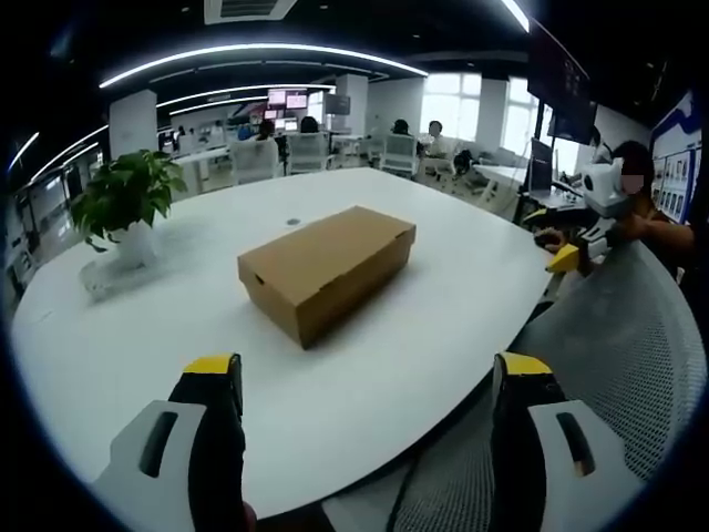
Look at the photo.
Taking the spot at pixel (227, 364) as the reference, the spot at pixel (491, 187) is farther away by 202.1 cm.
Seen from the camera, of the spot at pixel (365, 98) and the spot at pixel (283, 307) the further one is the spot at pixel (365, 98).
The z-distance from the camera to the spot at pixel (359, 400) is 25.2 cm.
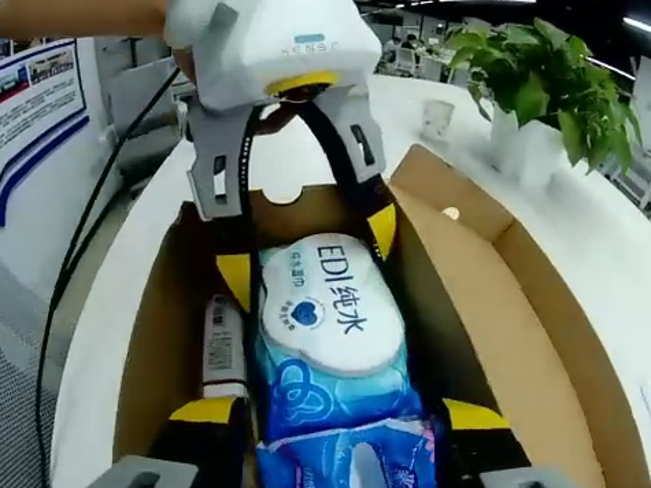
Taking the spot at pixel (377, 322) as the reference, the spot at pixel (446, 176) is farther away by 6.8 cm.
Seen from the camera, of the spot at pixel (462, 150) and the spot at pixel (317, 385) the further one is the spot at pixel (462, 150).
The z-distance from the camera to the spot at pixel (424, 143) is 52.7 cm.
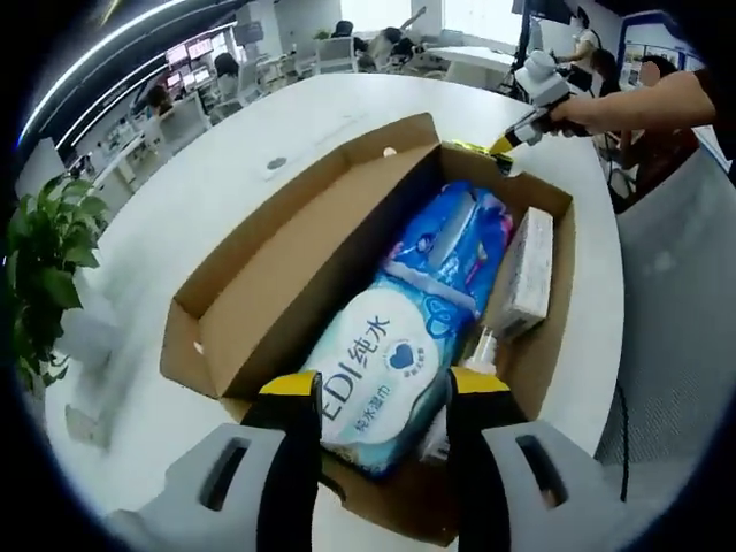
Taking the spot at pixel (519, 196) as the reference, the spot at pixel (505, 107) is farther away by 30.9 cm.
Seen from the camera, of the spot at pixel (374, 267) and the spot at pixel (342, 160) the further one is the spot at pixel (342, 160).
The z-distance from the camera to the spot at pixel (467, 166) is 22.6 cm.
